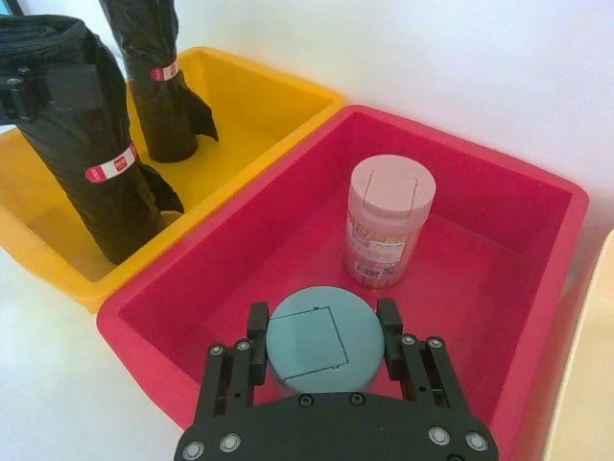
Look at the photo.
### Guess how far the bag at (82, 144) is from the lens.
0.190 m

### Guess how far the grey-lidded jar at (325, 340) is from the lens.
0.139 m

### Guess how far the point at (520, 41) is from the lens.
0.224 m

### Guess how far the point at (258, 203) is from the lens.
0.238 m

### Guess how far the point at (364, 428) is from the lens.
0.093 m

